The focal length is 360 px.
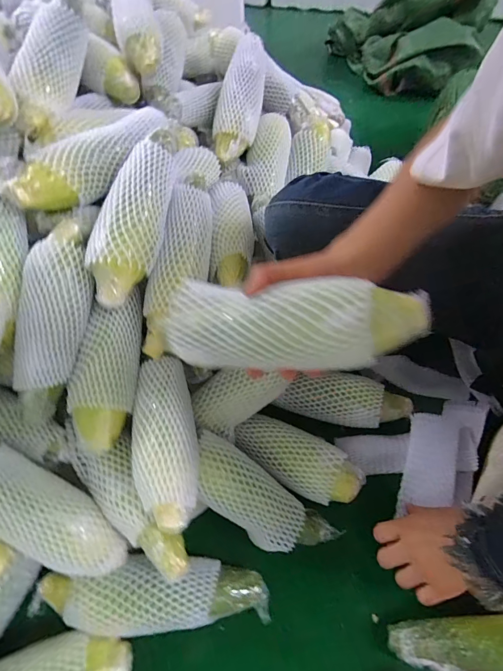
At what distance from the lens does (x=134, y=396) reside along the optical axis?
1.374ft

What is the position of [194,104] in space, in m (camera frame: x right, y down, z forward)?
(-0.098, -0.398, 0.614)

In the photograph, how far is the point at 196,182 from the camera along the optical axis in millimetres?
484

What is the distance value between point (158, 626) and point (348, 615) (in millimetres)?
226

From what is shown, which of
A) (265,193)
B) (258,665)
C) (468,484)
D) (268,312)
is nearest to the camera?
(268,312)

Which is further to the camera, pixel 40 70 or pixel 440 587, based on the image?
pixel 40 70

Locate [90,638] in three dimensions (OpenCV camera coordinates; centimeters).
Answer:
(-17.3, 32.6, 38.3)

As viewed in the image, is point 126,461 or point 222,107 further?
point 222,107

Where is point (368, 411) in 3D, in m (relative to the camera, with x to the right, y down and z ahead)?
(0.167, 0.108, 0.506)

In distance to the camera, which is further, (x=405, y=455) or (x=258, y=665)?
(x=405, y=455)

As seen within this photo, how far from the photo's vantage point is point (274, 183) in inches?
23.93

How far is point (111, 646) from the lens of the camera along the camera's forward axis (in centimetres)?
38.8

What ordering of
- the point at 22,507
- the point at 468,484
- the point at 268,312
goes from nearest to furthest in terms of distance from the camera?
the point at 268,312 < the point at 22,507 < the point at 468,484

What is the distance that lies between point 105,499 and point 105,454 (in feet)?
0.16

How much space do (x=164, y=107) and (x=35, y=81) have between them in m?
0.19

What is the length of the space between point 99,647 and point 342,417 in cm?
39.4

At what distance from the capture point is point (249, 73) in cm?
61.1

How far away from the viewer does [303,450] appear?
467 mm

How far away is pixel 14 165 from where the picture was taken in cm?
45.9

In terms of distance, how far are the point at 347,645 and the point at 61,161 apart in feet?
2.17

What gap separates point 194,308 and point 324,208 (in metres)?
0.21

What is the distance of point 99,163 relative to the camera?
45.3 centimetres

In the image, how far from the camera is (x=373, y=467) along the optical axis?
1.686ft
